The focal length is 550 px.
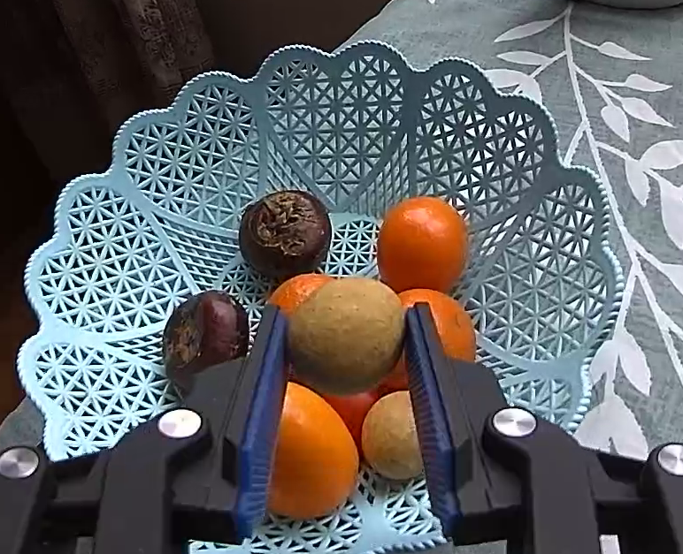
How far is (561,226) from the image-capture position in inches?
7.28

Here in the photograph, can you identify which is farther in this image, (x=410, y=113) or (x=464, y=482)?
(x=410, y=113)

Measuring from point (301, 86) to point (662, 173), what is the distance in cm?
17.5

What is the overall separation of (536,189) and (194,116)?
0.155 meters

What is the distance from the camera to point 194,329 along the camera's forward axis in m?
0.195

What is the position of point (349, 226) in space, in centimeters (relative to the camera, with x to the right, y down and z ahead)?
(0.3, -2.3, 24.6)

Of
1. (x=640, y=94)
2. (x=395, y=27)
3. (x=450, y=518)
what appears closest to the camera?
(x=450, y=518)

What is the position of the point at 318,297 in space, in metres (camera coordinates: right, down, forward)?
(-0.005, 0.004, 0.119)

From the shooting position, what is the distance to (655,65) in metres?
0.255

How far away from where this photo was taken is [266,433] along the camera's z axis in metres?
0.094

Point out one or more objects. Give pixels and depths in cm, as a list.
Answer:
- smaller yellow-green fruit (392, 436): 15.8 cm
- oranges (423, 244): 19.6 cm
- pale blue latticed plastic basket (334, 102): 24.3 cm

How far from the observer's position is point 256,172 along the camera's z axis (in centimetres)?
25.3

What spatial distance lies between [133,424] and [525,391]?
138 mm

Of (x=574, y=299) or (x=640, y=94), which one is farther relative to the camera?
(x=640, y=94)

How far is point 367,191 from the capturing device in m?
0.248

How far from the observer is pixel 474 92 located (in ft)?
0.696

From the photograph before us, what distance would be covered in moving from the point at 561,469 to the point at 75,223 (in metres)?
0.207

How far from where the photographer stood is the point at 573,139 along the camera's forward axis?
0.244 meters
